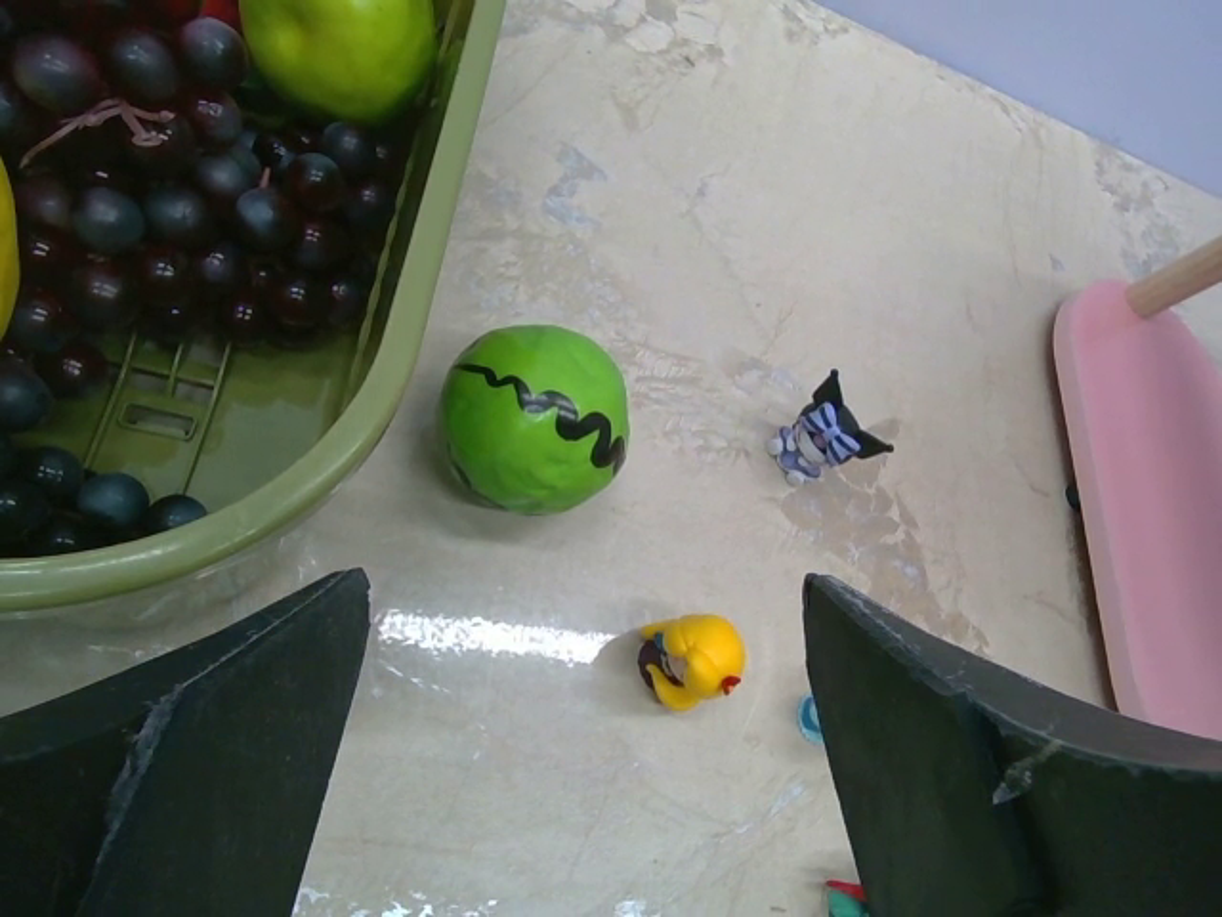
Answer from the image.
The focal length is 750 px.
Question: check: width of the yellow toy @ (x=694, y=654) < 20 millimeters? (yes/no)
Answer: No.

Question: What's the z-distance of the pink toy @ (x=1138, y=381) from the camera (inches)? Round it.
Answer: 21 inches.

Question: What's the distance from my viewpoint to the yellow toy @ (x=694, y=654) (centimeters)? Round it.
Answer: 30 centimeters.

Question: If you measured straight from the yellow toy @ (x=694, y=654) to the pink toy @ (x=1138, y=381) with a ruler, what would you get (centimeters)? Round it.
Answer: 45 centimeters.

